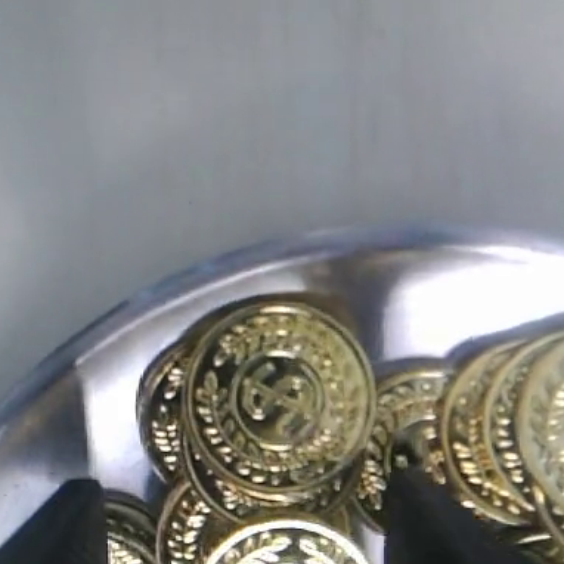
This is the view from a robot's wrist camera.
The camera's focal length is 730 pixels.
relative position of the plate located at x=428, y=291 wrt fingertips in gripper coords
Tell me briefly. 3.3 centimetres to the right, 3.4 centimetres up and 2.2 centimetres forward.
